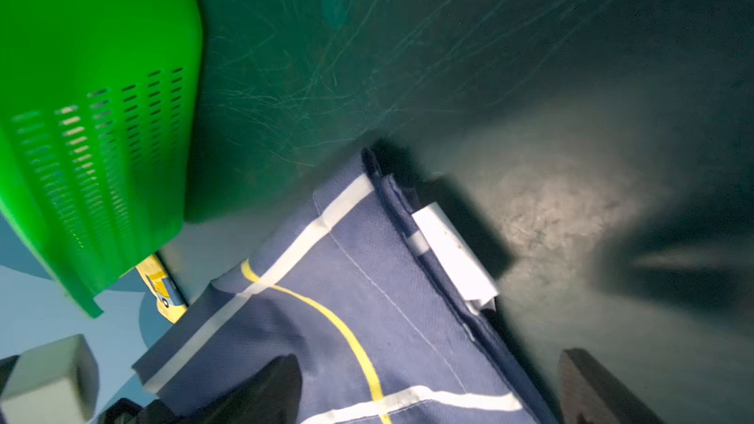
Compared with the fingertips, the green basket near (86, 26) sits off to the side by 0.131 m left.
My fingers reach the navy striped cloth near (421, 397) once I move 0.001 m left, 0.084 m down and 0.052 m forward.
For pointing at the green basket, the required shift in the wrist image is up.
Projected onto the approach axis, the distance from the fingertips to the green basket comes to 0.074 m.
